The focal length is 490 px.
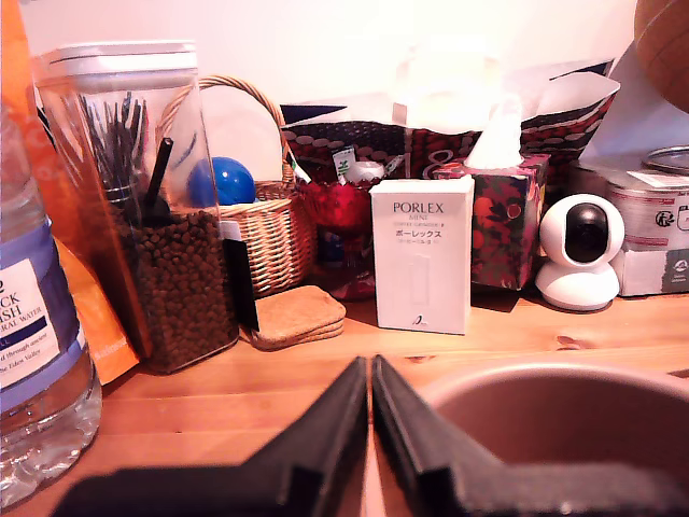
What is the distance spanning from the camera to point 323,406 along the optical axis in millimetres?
101

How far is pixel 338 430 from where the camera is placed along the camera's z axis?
0.091 metres

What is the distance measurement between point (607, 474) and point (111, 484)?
0.057 meters

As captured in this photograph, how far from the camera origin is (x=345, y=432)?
0.299 ft

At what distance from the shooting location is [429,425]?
0.091 meters

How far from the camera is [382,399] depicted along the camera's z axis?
0.105 metres

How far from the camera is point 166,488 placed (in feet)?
0.182

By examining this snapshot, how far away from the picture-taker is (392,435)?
0.093 metres

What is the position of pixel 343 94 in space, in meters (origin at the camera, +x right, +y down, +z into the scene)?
(-0.006, -0.207, 0.621)

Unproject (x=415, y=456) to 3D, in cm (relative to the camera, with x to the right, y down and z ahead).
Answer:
(1.1, 3.3, 8.1)

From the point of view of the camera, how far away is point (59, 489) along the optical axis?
0.269 meters

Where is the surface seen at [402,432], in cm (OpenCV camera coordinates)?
(1.0, 3.2, 8.9)

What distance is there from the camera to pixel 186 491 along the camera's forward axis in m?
0.055
